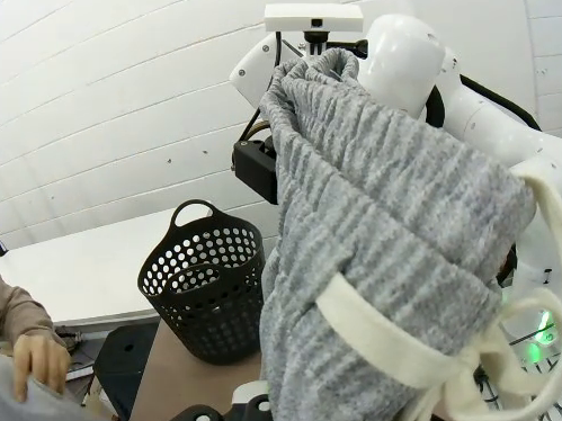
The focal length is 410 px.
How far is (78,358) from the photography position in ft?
6.71

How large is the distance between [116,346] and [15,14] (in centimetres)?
160.0

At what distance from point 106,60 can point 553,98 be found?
2137mm

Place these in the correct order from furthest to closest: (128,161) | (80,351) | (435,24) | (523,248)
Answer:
(80,351)
(128,161)
(435,24)
(523,248)

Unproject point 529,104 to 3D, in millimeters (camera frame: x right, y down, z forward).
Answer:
(1207, -520, 1672)

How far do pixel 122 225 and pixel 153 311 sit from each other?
1.959ft

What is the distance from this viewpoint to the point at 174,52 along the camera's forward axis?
5.401ft

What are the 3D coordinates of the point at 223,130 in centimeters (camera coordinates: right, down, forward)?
(-25.3, -36.0, 178.0)

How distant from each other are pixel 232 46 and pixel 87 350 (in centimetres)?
183.4

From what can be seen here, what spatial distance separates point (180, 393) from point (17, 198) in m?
1.80

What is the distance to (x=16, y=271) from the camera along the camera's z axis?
1.34 m

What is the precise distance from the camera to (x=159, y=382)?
718 millimetres

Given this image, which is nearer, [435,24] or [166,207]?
[435,24]

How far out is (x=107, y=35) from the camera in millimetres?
1594

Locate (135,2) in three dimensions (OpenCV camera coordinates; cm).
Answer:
(-61.8, -91.7, 154.6)

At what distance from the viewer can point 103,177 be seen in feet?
6.10

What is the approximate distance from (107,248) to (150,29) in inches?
38.10

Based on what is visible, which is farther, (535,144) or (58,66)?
(58,66)

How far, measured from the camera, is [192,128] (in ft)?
5.83

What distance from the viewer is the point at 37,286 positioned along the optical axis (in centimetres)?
119.3

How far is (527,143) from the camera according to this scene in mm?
670

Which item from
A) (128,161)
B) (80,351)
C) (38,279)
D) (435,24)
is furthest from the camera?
(80,351)

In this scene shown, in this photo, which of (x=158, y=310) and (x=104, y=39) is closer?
(x=158, y=310)
